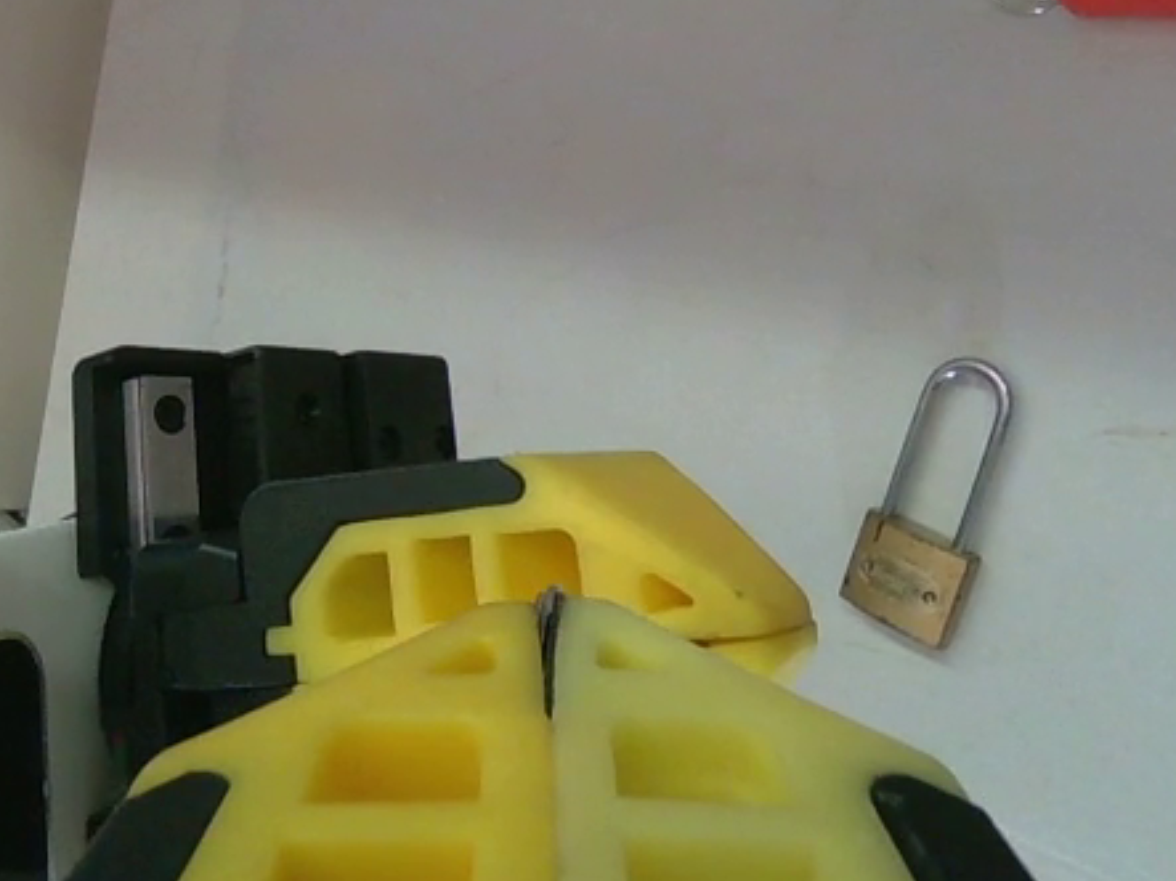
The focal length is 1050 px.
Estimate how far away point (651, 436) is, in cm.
34.3
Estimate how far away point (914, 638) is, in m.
0.27
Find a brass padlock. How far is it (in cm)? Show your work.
Location: (909, 577)
Endpoints: (891, 624), (988, 365)
Span in the image = sqrt((988 - 891)^2 + (624 - 365)^2) = 277 px
Real span ≈ 7.2 cm
Depth = focal length * real span / span in the image = 1050 * 7.2 / 277 = 27.3 cm
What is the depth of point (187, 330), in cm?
56.2
